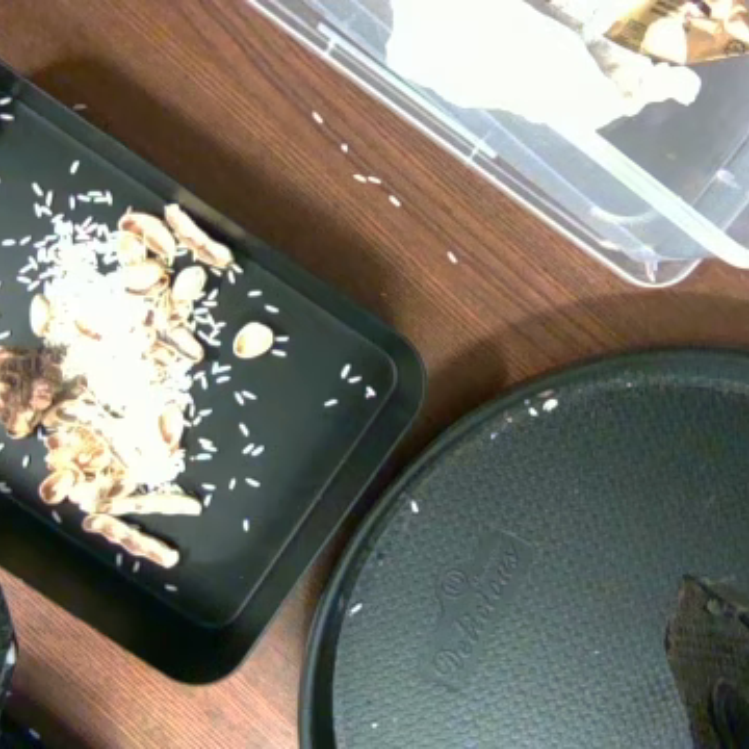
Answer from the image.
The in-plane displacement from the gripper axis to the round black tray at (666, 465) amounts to 16 cm right and 11 cm down.
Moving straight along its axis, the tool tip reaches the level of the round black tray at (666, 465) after 21 cm.
